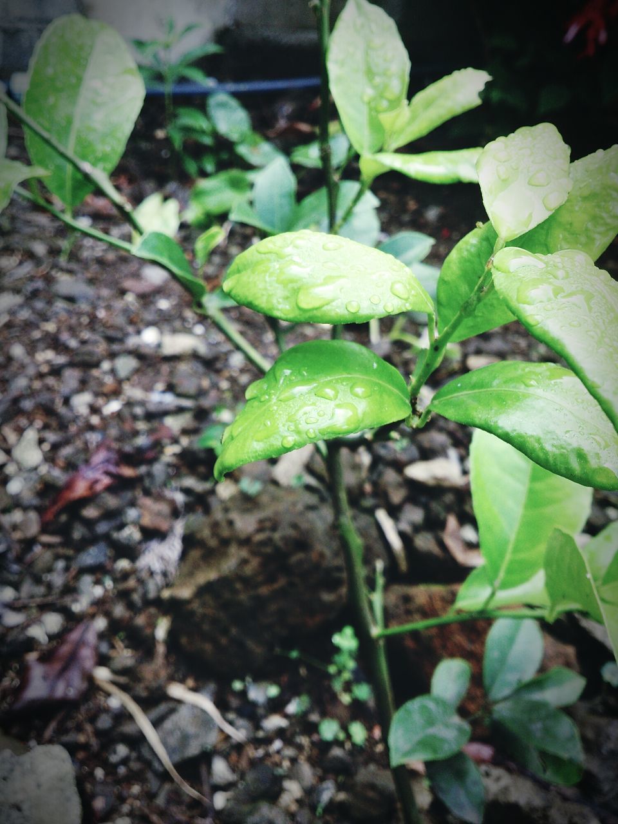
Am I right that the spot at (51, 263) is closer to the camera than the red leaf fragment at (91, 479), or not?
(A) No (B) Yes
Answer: (A)
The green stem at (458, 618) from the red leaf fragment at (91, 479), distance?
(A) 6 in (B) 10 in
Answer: (B)
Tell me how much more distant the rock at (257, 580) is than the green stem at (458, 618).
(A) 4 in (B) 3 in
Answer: (A)
